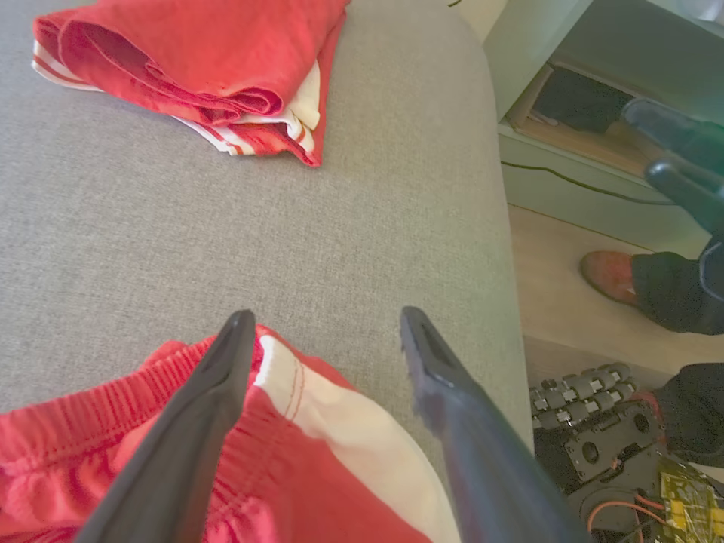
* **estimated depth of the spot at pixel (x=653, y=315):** 79.9 centimetres
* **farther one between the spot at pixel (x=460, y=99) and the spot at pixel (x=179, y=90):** the spot at pixel (x=460, y=99)
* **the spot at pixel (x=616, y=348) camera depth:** 78.2 centimetres
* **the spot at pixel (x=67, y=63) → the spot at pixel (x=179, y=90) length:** 6.4 centimetres
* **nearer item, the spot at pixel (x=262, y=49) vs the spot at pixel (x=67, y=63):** the spot at pixel (x=67, y=63)
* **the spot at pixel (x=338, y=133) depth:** 27.8 centimetres
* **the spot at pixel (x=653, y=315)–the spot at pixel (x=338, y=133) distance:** 83.2 centimetres
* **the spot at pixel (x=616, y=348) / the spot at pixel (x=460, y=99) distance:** 67.3 centimetres
